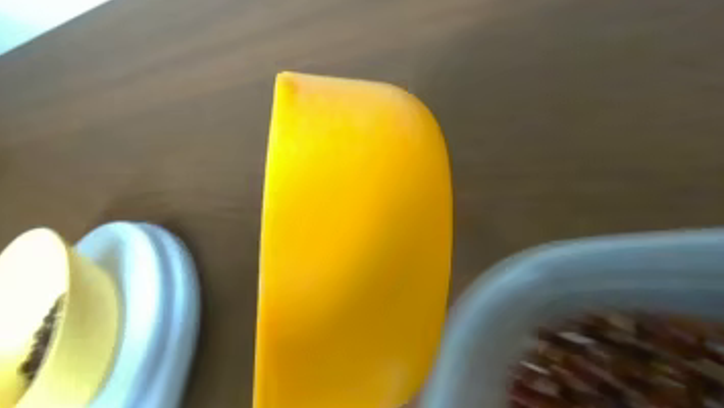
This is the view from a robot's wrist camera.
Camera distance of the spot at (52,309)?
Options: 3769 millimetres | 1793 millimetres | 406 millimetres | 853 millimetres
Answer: 406 millimetres
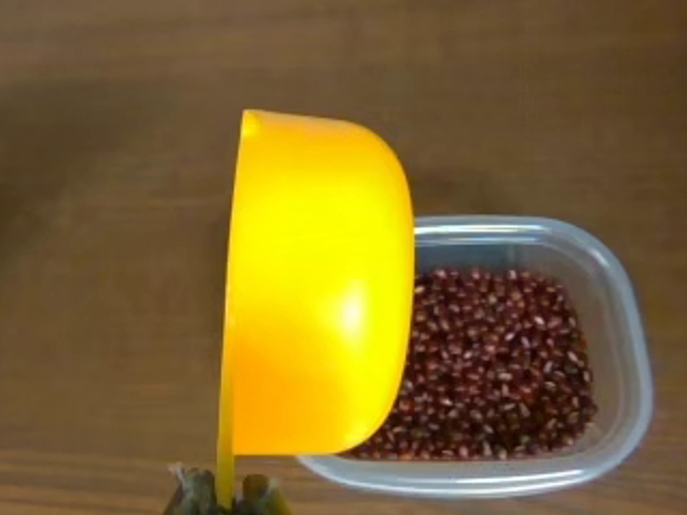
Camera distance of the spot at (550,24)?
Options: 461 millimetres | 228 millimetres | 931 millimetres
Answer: 461 millimetres
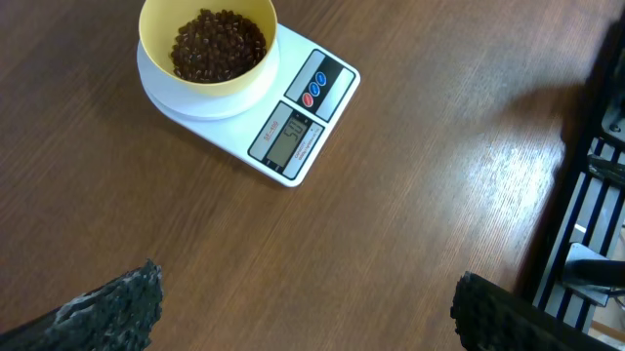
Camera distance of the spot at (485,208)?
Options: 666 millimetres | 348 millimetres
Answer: 348 millimetres
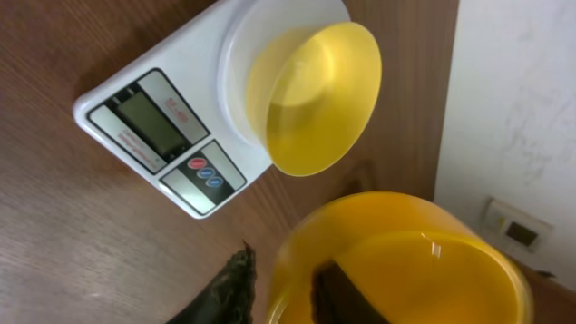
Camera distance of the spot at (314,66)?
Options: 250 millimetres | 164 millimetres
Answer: 250 millimetres
